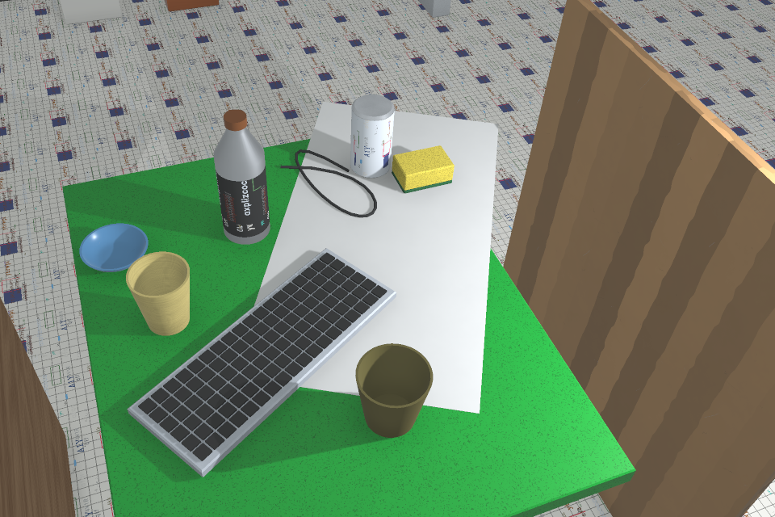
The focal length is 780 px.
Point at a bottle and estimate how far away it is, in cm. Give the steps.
Location: (241, 182)
Endpoints: (216, 180), (265, 173)
Span in the image = √((265 - 216)² + (180 - 173)²) = 49 px
Physical span ≈ 6.7 cm
Depth = focal length · physical span / span in the image = 780 · 6.7 / 49 = 106.7 cm
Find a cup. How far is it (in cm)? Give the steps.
Location: (158, 282)
Endpoints: (157, 252), (157, 334)
Span in the image = 334 - 252 = 82 px
Physical span ≈ 10.6 cm
Depth = focal length · physical span / span in the image = 780 · 10.6 / 82 = 100.8 cm
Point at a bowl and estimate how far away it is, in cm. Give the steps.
Location: (113, 247)
Endpoints: (80, 247), (147, 247)
Span in the image = 147 - 80 = 67 px
Physical span ≈ 9.2 cm
Depth = focal length · physical span / span in the image = 780 · 9.2 / 67 = 107.1 cm
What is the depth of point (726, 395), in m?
1.178
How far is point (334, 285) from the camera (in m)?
1.075
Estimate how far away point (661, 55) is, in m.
2.854
